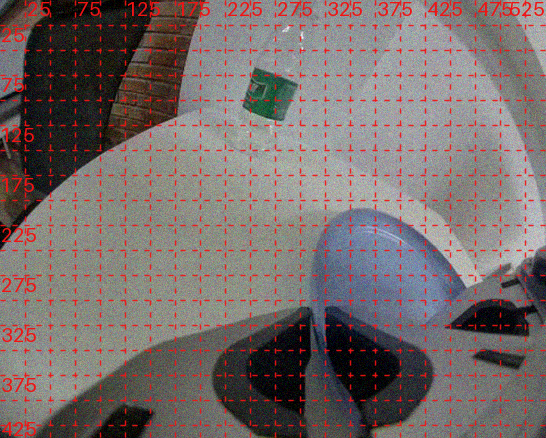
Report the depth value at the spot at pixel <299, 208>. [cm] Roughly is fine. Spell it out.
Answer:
Twenty centimetres.
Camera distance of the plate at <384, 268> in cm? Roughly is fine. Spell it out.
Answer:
Sixteen centimetres.
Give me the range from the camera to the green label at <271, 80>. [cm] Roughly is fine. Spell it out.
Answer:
Eighteen centimetres.
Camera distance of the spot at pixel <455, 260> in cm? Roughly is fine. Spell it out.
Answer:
Twenty-five centimetres.
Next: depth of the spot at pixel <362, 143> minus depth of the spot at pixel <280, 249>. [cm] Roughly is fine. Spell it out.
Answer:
Twenty-one centimetres.
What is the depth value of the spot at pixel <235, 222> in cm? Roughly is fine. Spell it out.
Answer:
Sixteen centimetres.
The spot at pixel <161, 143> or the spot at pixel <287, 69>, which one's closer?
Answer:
The spot at pixel <287, 69>.
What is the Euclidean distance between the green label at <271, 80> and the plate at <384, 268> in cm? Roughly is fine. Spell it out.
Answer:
Twenty-six centimetres.
